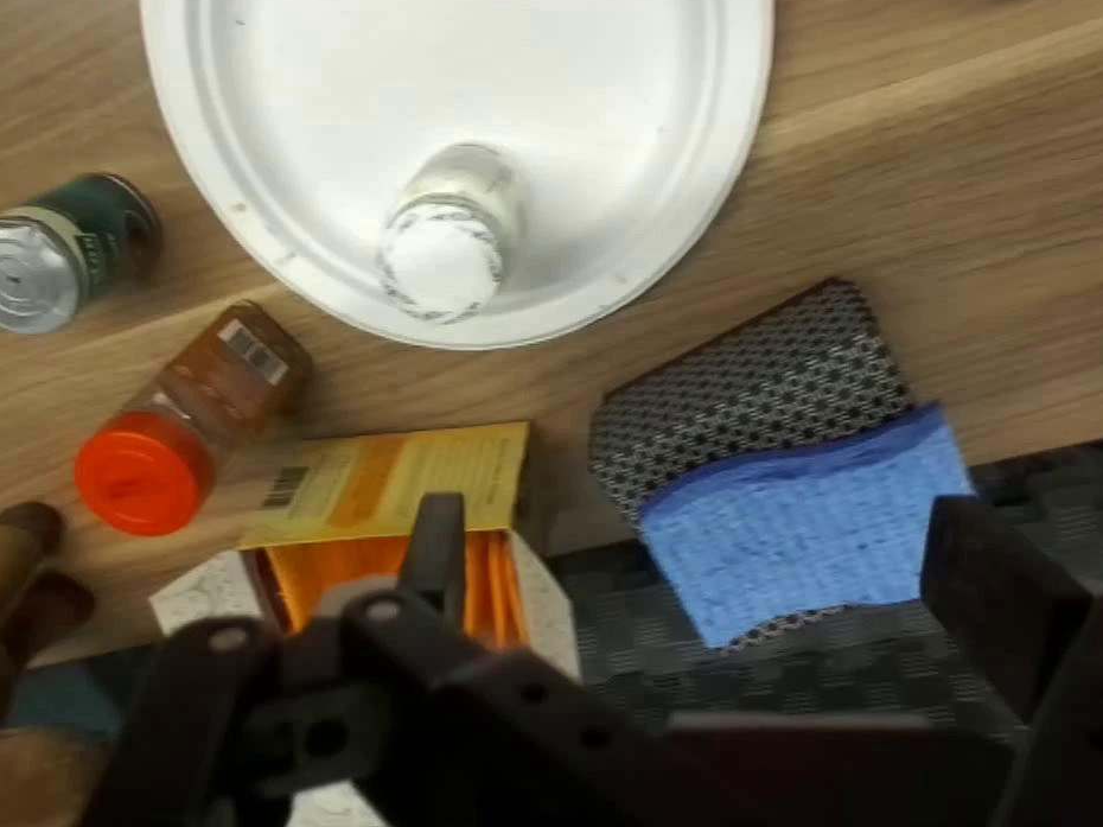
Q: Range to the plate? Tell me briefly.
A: Measured from the camera, the plate is 32.4 cm away.
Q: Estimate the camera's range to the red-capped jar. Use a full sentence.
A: From the lens, the red-capped jar is about 29.7 cm away.
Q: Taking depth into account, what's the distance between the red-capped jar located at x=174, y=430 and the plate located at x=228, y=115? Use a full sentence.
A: The direct distance between the red-capped jar and the plate works out to 12.0 cm.
